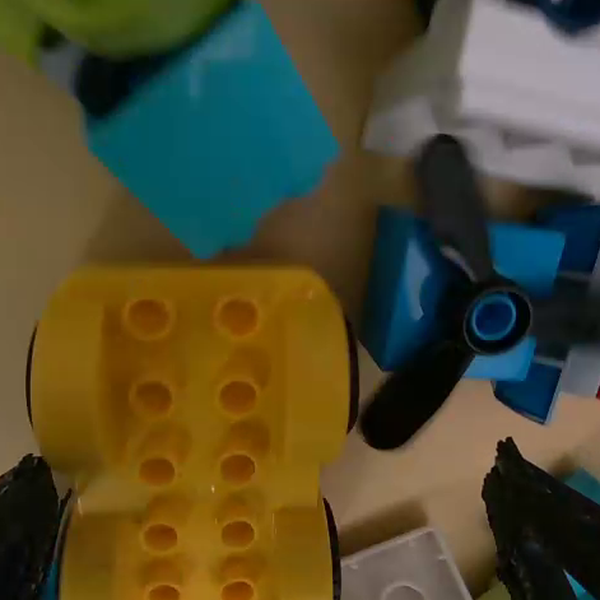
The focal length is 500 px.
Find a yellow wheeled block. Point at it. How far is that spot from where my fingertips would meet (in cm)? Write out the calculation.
Where the fingertips would meet: at (264, 484), depth ~ 9.5 cm
Yellow wheeled block: at (227, 428), depth ~ 8.9 cm
Ahead = object depth - fingertip depth = 8.9 - 9.5 = -0.6 cm
Right of the fingertips ~ -0.7 cm
Down from the fingertips ~ -1.2 cm
Total distance = sqrt(ahead**2 + right**2 + down**2) = sqrt((-0.6)**2 + (-0.7)**2 + (-1.2)**2) = 1.5 cm
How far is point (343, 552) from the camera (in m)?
0.141
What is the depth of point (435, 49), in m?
0.080
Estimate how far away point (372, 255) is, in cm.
11.6
